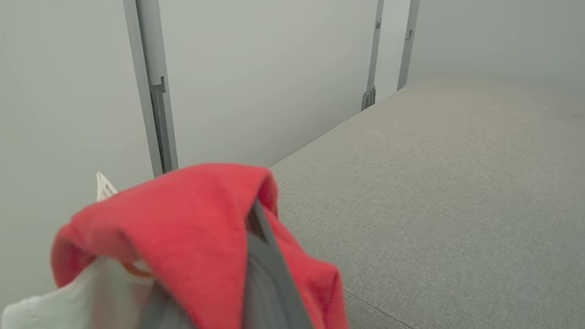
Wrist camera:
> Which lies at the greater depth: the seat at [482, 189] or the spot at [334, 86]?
The spot at [334, 86] is the more distant one.
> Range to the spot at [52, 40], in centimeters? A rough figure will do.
Its depth is about 51 centimeters.
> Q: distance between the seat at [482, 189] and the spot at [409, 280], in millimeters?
approx 231 millimeters
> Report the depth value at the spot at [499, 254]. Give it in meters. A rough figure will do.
The spot at [499, 254] sits about 0.47 meters away.
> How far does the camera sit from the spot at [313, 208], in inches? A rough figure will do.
22 inches from the camera.
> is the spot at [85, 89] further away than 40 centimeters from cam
Yes
